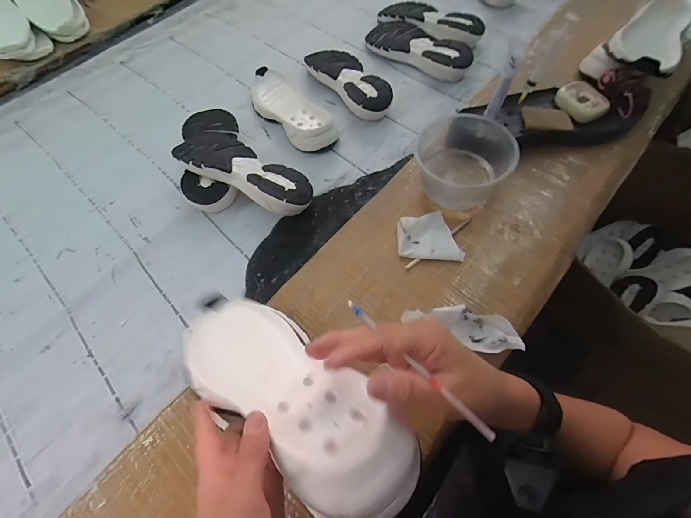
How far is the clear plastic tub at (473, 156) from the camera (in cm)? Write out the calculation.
Edges: (414, 155), (519, 155)
Real span ≈ 15.4 cm
Apparent span = 519 - 414 = 105 px
Focal length ≈ 330 px
Distance = focal length × real span / apparent span = 330 × 15.4 / 105 = 48.4 cm
